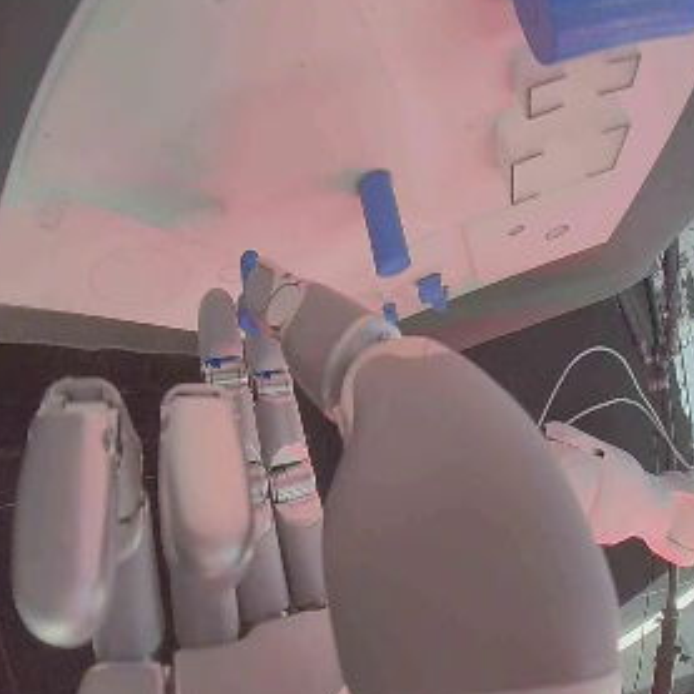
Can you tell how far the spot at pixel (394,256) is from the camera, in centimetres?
14.6 cm

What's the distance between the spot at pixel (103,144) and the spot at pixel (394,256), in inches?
4.9 in

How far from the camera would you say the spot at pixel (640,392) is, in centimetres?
60.0 cm

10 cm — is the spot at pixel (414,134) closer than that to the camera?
No

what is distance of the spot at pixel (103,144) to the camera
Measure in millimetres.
102 mm

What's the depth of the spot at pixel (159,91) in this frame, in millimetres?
96 mm

